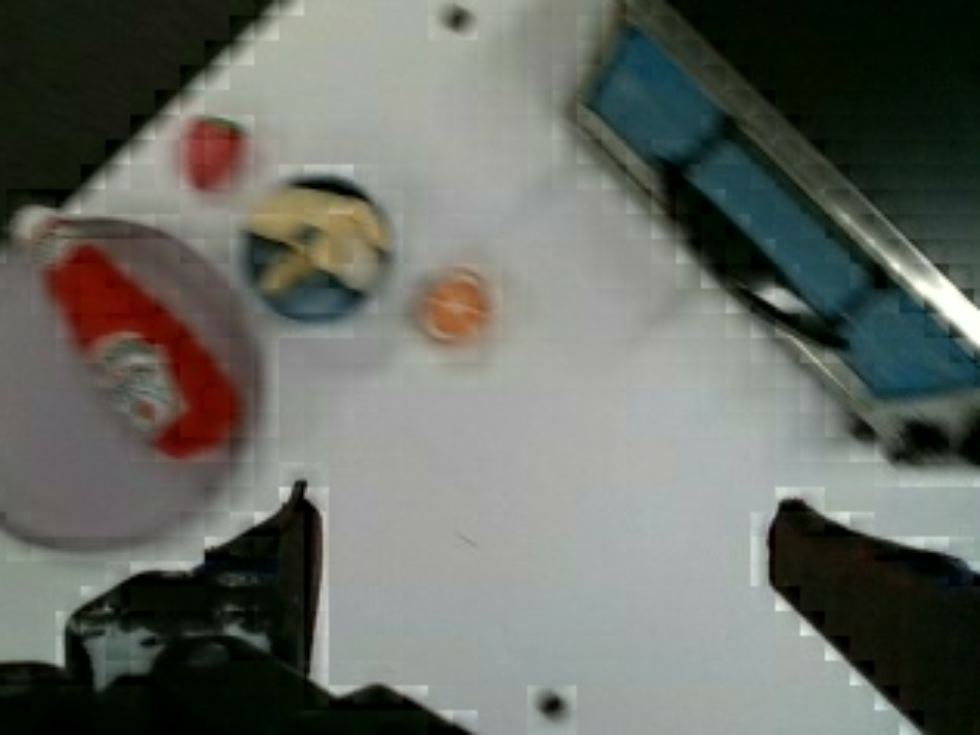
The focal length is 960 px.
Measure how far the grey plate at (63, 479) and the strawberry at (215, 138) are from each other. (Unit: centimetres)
25.7 cm.
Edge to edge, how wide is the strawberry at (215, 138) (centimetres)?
3.9 cm.
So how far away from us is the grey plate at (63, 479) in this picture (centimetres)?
66.7 cm.
